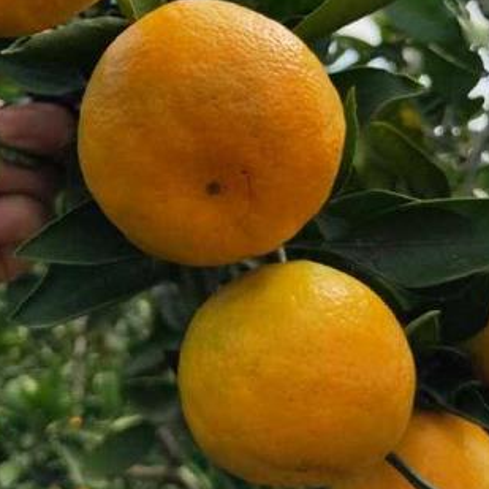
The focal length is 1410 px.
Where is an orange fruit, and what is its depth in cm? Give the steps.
Position in the image: (209, 132)
Edge pixels: (143, 18), (276, 246)
Span in the image = √((276 − 143)² + (246 − 18)²) = 264 px
Real span ≈ 6.9 cm
Depth = focal length × real span ÷ span in the image = 1410 × 6.9 ÷ 264 = 36.9 cm
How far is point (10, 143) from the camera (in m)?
0.515
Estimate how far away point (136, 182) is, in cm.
36.5
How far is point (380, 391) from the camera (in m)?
0.377
